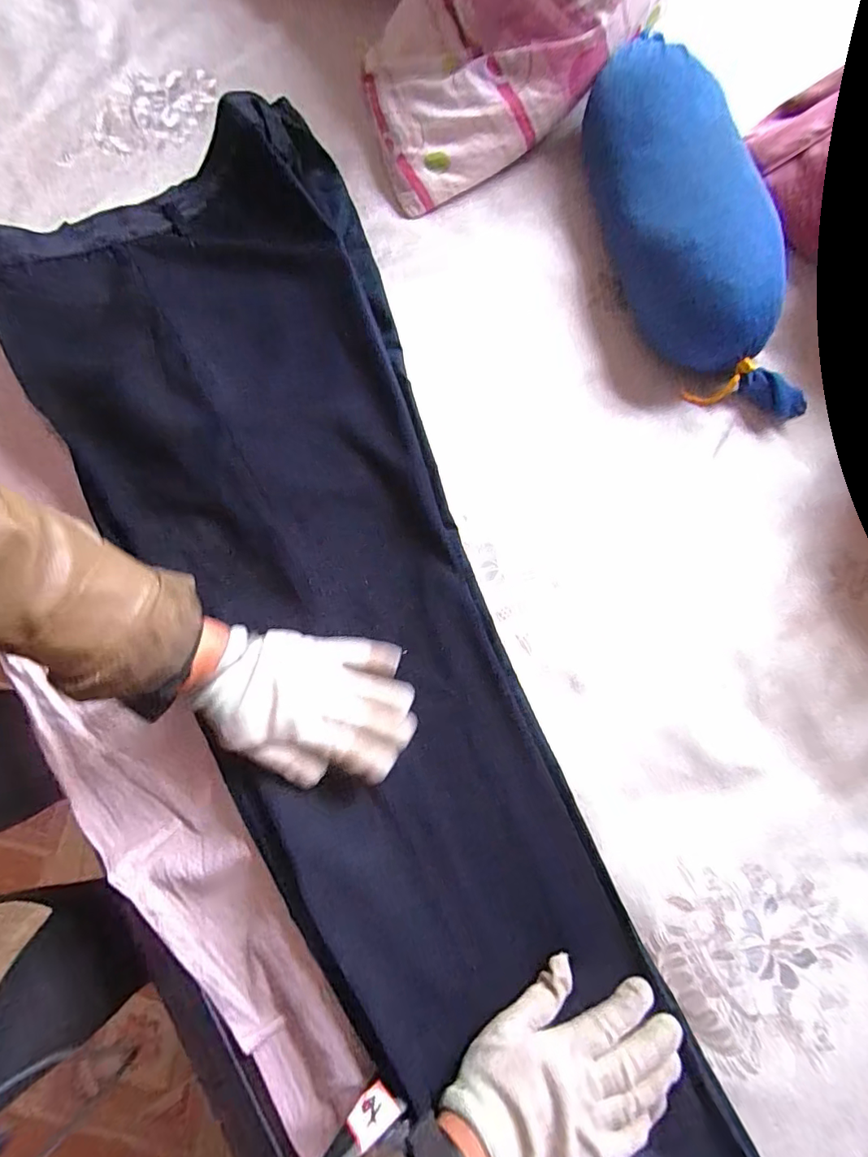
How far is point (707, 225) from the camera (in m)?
0.393
